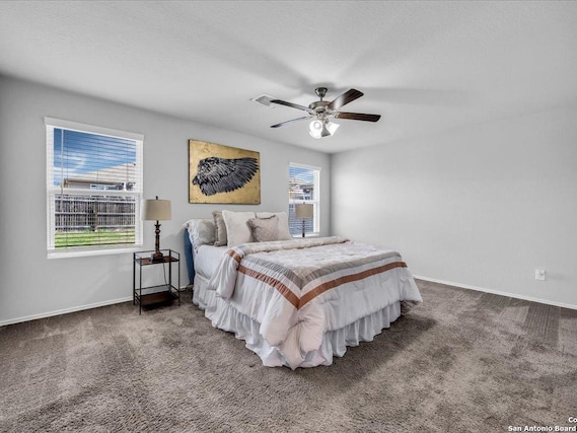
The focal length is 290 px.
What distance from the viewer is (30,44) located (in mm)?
2315

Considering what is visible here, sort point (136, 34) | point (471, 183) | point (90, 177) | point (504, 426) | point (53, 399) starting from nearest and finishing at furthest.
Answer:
point (504, 426), point (53, 399), point (136, 34), point (90, 177), point (471, 183)

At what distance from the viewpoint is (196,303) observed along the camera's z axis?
3538mm

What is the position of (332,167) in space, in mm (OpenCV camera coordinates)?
(966, -1060, 6208)

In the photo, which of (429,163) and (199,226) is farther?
(429,163)

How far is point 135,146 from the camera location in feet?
12.3

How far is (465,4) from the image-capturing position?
1.72 m

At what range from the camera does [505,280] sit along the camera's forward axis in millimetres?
3801

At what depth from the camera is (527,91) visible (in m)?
2.92

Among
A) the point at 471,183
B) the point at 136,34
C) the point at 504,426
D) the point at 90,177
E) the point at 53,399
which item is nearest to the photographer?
the point at 504,426

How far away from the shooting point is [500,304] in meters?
3.43

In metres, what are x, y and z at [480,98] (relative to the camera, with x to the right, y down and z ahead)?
(2.17, -1.33, 3.14)

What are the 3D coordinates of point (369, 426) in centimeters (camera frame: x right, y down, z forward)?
(44, 113, 152)

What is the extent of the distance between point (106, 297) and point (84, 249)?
0.62m

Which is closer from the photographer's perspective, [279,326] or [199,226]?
[279,326]

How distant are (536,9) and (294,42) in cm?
158

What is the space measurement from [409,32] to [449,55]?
53 centimetres

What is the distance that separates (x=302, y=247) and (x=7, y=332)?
2887 millimetres

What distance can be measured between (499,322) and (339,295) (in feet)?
6.33

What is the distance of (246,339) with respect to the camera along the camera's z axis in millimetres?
2533

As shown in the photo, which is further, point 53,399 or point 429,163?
point 429,163

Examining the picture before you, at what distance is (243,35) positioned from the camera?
6.93 ft

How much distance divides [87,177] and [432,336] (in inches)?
158
